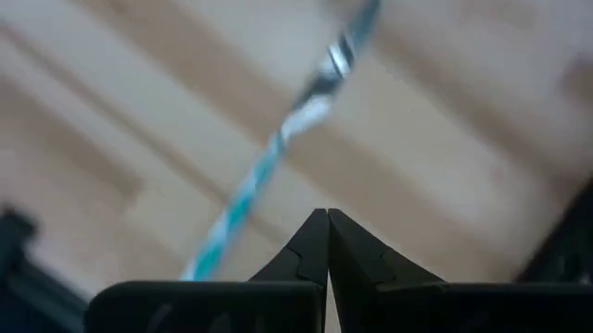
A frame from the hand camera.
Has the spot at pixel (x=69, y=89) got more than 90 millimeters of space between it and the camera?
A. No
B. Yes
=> B
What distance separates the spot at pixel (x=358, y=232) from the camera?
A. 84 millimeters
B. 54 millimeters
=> A
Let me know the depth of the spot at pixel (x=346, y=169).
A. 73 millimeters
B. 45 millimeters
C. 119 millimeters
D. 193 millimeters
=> D
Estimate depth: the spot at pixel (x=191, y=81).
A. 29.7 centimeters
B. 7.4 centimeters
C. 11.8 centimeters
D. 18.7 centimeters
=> D
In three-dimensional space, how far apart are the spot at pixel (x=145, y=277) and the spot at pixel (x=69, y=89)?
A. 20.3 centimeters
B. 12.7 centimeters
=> B
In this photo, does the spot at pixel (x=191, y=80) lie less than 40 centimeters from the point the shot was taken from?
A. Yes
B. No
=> A
